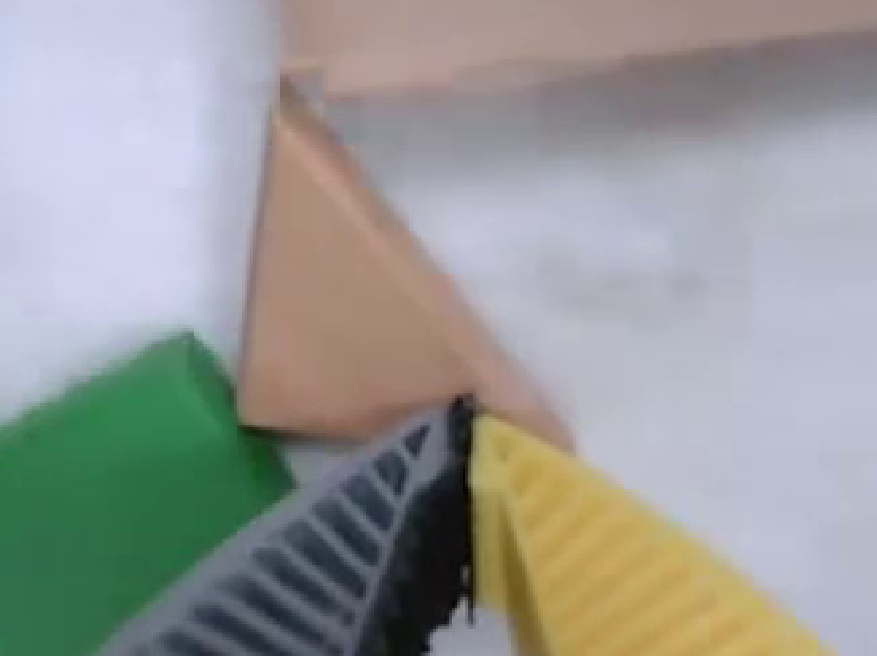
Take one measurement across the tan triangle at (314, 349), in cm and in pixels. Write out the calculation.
Physical size ≈ 2.4 cm
Edges: (239, 410), (428, 259)
Size in pixels = √((428 - 239)² + (410 - 259)²) = 242 px
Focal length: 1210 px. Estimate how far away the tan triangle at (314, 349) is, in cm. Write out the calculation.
Depth = focal length · physical size / size in pixels = 1210 · 2.4 / 242 = 12.0 cm
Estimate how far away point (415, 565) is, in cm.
10.4
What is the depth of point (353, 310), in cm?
11.8
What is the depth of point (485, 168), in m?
0.116
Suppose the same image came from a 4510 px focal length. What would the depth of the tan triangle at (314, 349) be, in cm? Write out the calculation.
Depth = focal length · physical size / size in pixels = 4510 · 2.4 / 242 = 44.7 cm
